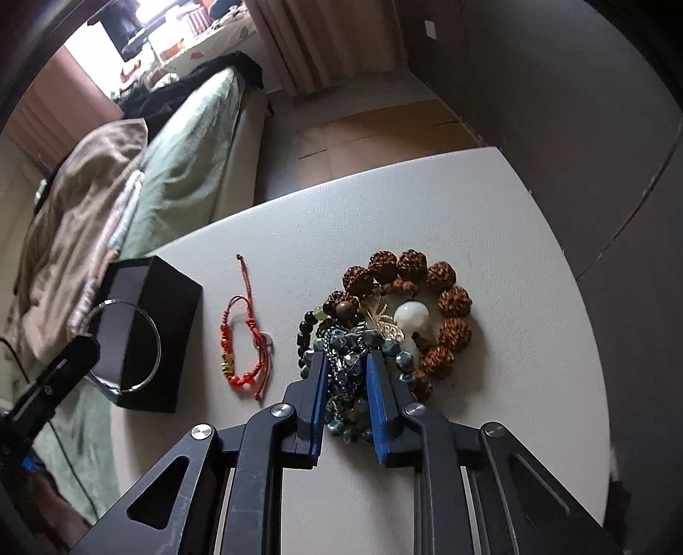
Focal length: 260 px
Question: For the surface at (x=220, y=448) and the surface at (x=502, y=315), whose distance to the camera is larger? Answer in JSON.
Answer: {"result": "surface at (x=502, y=315)"}

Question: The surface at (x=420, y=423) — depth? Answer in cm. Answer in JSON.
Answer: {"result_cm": 7.1}

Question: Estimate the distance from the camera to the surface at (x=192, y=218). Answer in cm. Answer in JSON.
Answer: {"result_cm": 44.7}

